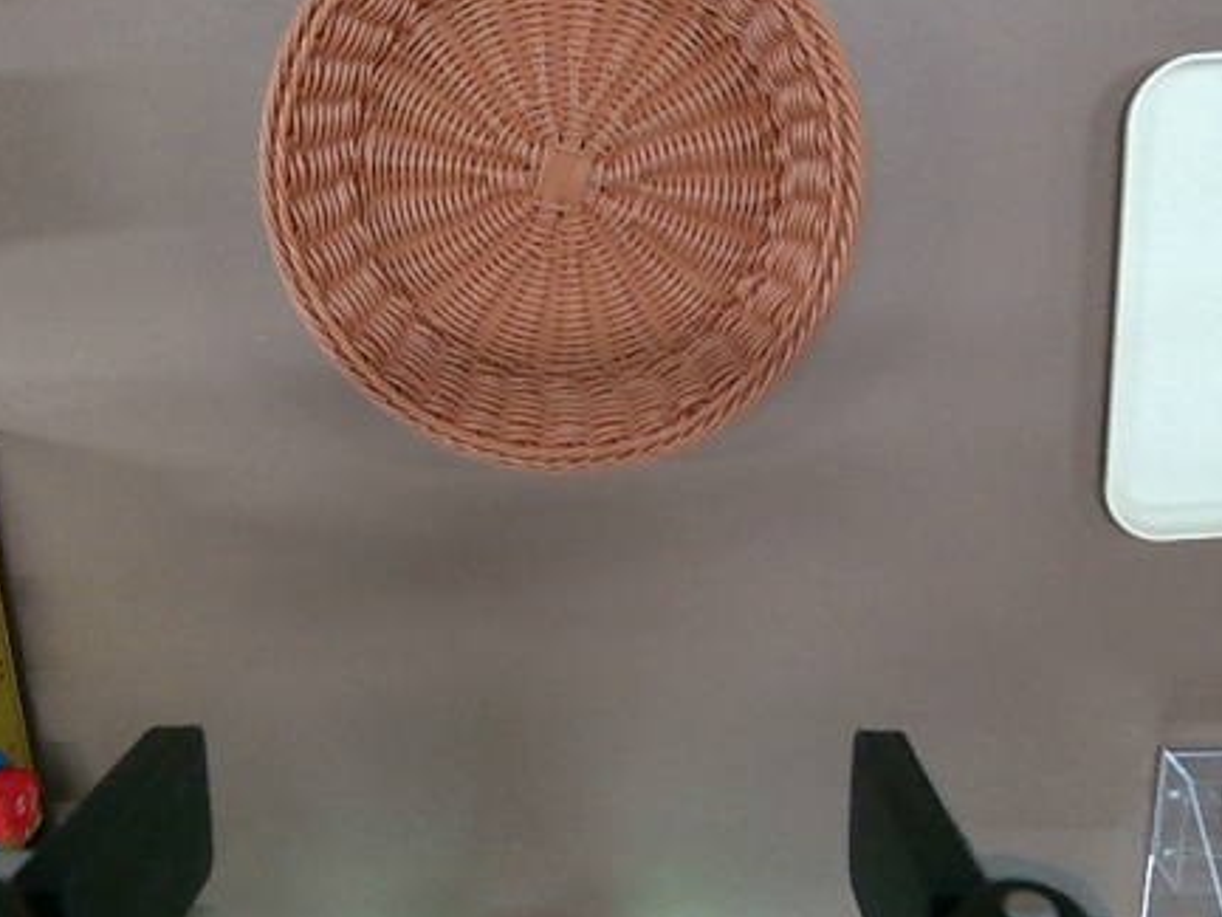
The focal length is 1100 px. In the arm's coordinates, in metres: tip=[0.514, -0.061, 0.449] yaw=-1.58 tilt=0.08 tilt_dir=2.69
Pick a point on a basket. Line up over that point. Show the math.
Basket: pixel (563, 165)
Where the gripper would land: (619, 301)
Gap right in the picture ≈ -0.029 m
Gap up in the picture ≈ 0.072 m
Picture right, in the arm's axes = (cos(yaw), sin(yaw)) = (cos(-1.58), sin(-1.58)) = (-0.009, -1.000)
Picture up, in the arm's axes = (-sin(yaw), cos(yaw)) = (1.000, -0.009)
Move = gap right · picture right + gap up · picture up = -0.029 · (-0.009, -1.000) + 0.072 · (1.000, -0.009) = (0.072, 0.028) m
New position = tip + move = (0.514, -0.061) + (0.072, 0.028) = (0.586, -0.033) m
Length of the move = √(0.072² + 0.028²) = 0.077 m
Lined up already (within 0.02 m)? 0.077 ≥ 0.02, so no
